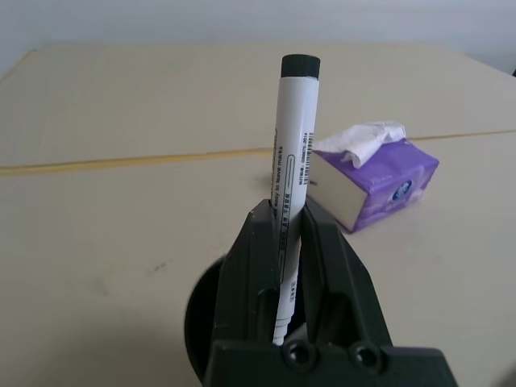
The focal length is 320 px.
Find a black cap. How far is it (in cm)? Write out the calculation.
Pixel: (296, 64)
Edge pixels: (281, 65), (318, 66)
Apparent span = sqrt((318 - 281)**2 + (66 - 65)**2) = 37 px
Actual span ~ 1.3 cm
Depth = focal length * actual span / apparent span = 320 * 1.3 / 37 = 11.2 cm
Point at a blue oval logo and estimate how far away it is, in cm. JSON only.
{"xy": [404, 189], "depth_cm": 33.1}
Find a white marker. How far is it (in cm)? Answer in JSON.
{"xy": [298, 93], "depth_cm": 11.1}
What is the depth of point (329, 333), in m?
0.088
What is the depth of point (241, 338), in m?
0.068
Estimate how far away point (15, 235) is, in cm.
30.3
